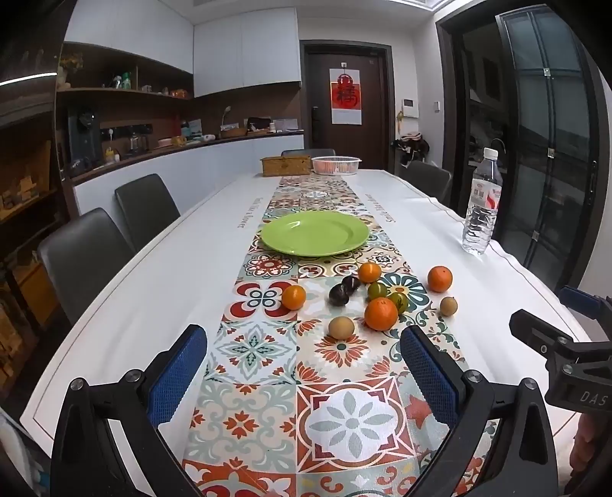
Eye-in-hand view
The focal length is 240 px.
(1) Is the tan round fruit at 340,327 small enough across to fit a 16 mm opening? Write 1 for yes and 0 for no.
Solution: 0
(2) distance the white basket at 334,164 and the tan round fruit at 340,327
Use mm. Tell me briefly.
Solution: Roughly 1030 mm in a straight line.
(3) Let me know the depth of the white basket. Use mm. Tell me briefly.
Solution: Maybe 1108 mm.
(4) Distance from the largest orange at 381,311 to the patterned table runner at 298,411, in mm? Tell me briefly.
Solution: Close to 138 mm.
